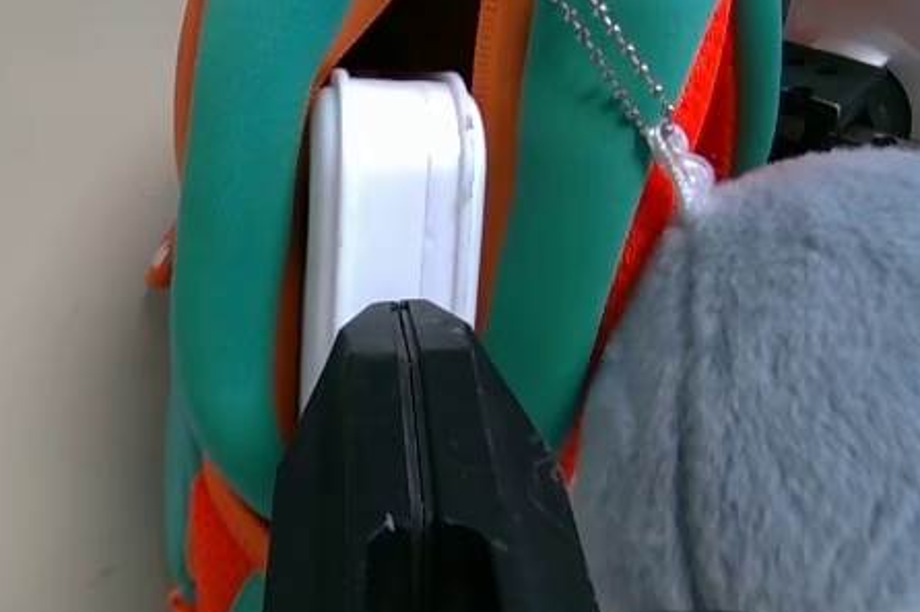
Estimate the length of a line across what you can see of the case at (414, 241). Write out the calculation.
Real size ≈ 3.1 cm
Endpoints: (307, 237), (481, 244)
Size in the image = sqrt((481 - 307)^2 + (244 - 237)^2) = 174 px
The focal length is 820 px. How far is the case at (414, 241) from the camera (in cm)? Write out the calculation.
Depth = focal length * real size / size in the image = 820 * 3.1 / 174 = 14.6 cm
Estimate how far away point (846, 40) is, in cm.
27.1
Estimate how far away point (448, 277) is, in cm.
14.9
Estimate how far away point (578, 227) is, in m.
0.14
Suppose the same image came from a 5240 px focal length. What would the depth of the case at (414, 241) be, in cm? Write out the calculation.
Depth = focal length * real size / size in the image = 5240 * 3.1 / 174 = 93.4 cm
